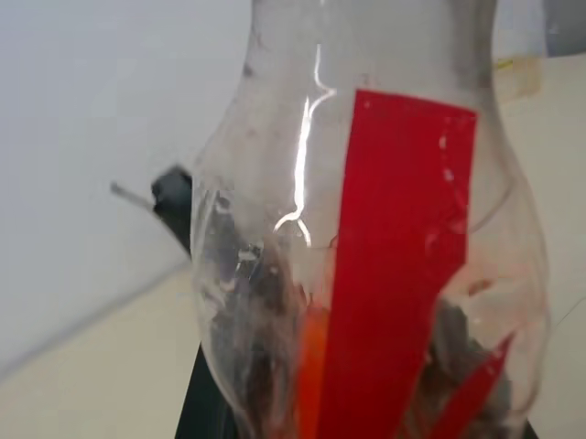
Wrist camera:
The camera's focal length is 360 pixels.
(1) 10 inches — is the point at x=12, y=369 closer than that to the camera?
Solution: nope
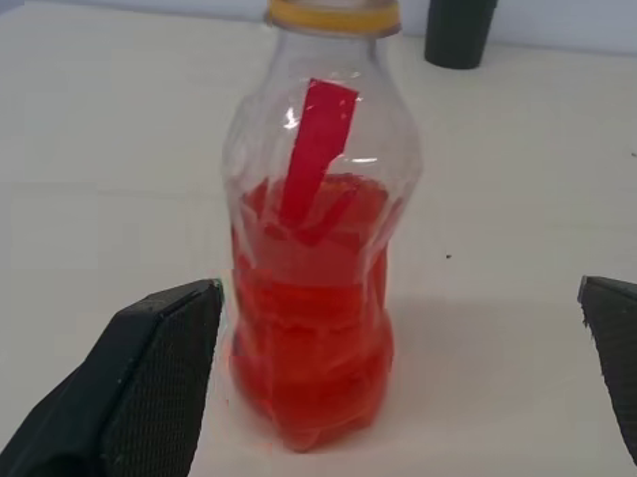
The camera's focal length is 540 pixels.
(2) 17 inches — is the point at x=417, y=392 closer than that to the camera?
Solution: yep
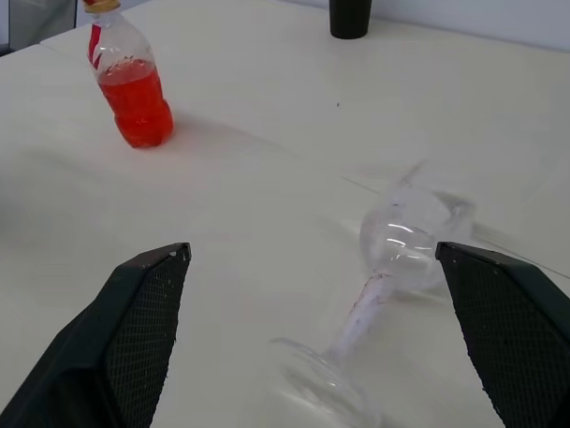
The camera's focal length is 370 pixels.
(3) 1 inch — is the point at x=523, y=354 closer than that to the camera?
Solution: nope
